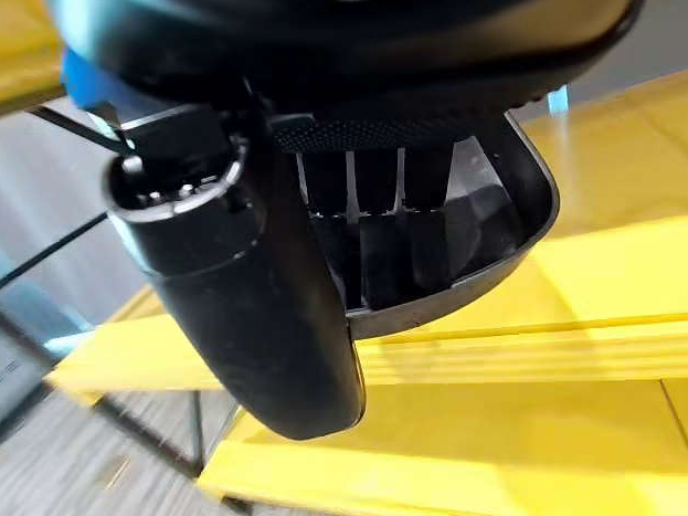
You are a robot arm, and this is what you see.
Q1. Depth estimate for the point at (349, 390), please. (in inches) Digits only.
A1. 3.5

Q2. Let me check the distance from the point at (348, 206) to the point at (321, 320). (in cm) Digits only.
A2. 8.0

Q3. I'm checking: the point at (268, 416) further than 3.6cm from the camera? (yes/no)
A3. yes

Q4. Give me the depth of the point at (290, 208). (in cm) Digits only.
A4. 6.2

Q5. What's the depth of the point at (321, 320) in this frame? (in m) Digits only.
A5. 0.072

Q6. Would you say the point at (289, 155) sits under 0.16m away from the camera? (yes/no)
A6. yes

